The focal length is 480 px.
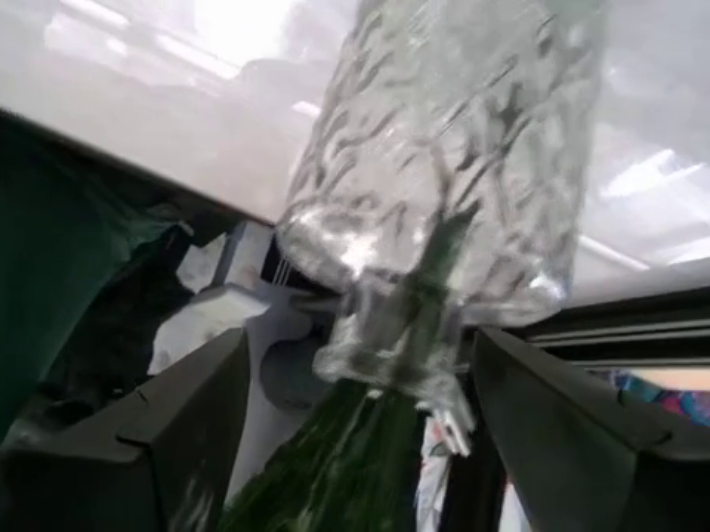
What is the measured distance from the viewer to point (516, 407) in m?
0.09

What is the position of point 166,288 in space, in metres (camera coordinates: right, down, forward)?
(-0.501, 0.061, 1.236)

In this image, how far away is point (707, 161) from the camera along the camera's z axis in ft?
0.55

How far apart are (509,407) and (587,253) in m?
0.18

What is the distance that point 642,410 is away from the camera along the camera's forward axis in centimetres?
7.1

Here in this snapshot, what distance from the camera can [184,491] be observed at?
68mm

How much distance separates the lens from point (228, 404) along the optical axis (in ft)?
0.27

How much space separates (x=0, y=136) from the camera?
30.1 cm

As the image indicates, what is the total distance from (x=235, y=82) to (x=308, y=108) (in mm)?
32

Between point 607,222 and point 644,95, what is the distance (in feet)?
0.26

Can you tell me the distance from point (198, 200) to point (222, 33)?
7.04 inches

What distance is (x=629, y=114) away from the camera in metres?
0.16

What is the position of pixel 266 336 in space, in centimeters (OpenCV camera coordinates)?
(-38.9, 30.8, 208.2)

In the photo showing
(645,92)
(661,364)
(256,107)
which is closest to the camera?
(645,92)

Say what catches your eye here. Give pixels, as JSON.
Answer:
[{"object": "clear ribbed glass vase", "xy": [445, 164]}]

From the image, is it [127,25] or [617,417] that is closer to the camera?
[617,417]

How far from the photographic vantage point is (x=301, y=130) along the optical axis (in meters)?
0.22

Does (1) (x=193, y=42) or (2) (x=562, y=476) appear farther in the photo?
(1) (x=193, y=42)
